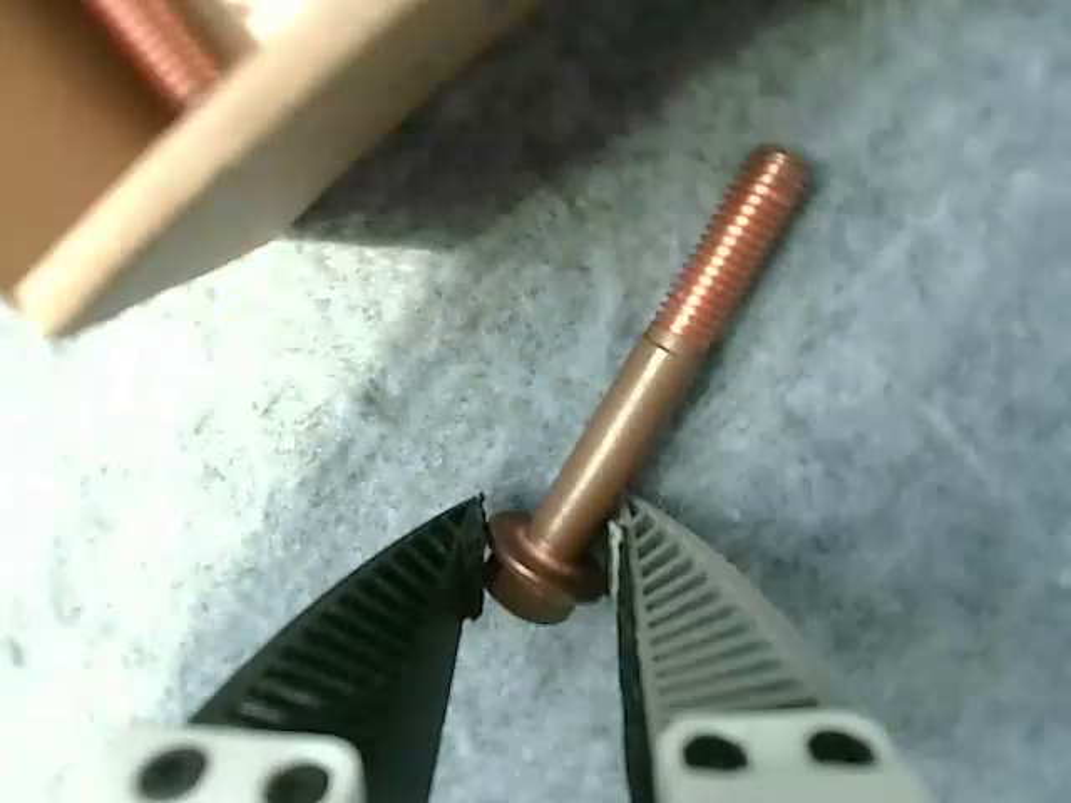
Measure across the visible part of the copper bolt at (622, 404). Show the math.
Real size ≈ 7.6 cm
Edges: (517, 613), (750, 155)
Apparent size = √((750 - 517)² + (613 - 155)²) = 514 px
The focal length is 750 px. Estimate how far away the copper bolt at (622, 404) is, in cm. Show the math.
Distance from the camera = focal length · real size / apparent size = 750 · 7.6 / 514 = 11.1 cm
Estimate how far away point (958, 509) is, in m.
0.122
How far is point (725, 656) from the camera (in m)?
0.088
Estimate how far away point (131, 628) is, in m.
0.143
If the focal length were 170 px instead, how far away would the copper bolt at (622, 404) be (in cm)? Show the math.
Distance from the camera = focal length · real size / apparent size = 170 · 7.6 / 514 = 2.5 cm
